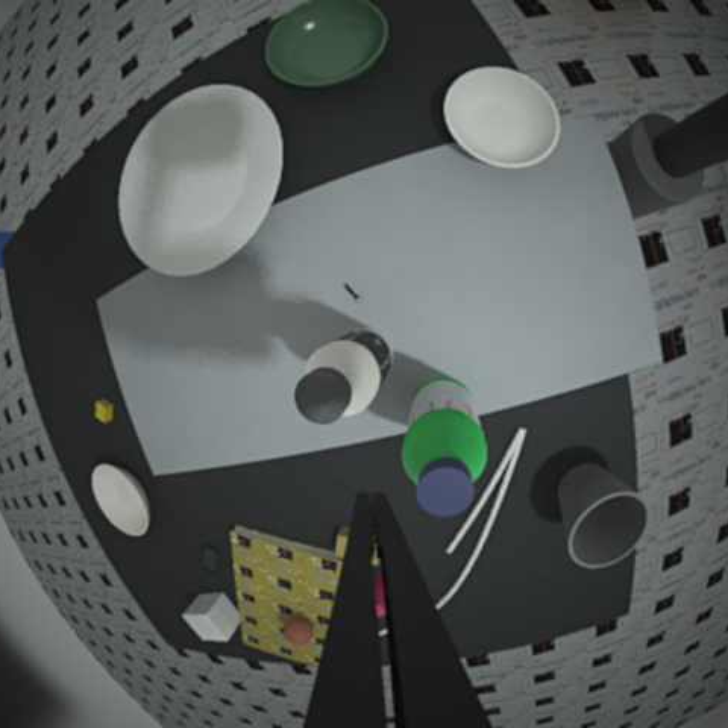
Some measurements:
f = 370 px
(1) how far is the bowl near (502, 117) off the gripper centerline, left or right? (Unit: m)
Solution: 0.131 metres to the right, roughly.
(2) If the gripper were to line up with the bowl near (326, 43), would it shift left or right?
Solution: For the bowl near (326, 43), it's left.
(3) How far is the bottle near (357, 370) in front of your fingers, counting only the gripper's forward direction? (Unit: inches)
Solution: Around 4.0 inches forward.
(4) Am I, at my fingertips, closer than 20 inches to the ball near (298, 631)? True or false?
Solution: True.
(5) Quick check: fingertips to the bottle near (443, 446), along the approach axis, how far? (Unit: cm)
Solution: About 6.6 centimetres along the axis.
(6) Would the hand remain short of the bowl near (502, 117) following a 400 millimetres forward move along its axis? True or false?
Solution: False.
